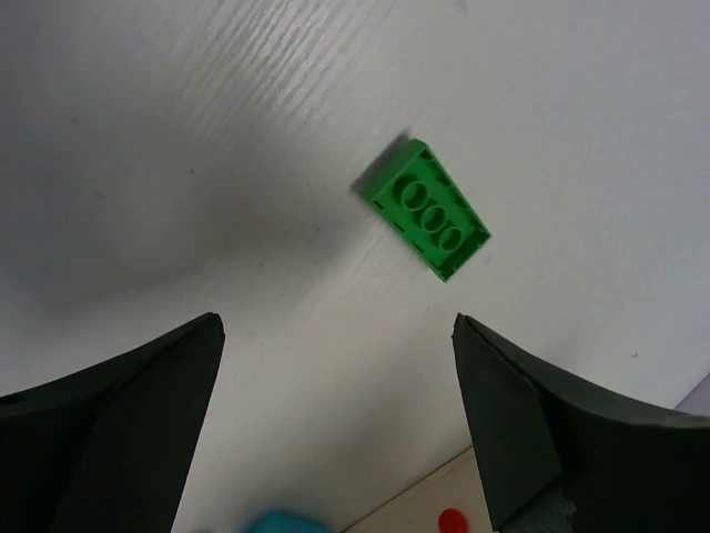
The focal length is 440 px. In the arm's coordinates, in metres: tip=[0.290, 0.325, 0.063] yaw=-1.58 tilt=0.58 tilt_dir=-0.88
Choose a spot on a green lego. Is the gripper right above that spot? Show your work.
Green lego: pixel (413, 193)
Spot straight below the gripper: (293, 264)
Gap right in the picture ≈ 0.052 m
Gap up in the picture ≈ 0.025 m
Picture right, in the arm's axes = (cos(yaw), sin(yaw)) = (cos(-1.58), sin(-1.58)) = (-0.009, -1.000)
Picture up, in the arm's axes = (-sin(yaw), cos(yaw)) = (1.000, -0.009)
Move = gap right · picture right + gap up · picture up = 0.052 · (-0.009, -1.000) + 0.025 · (1.000, -0.009) = (0.025, -0.052) m
Goal = tip + move = (0.290, 0.325) + (0.025, -0.052) = (0.315, 0.273) m
Distance to move = √(0.025² + (-0.052)²) = 0.058 m
Lined up (within 0.02 m)? 0.058 ≥ 0.02, so no
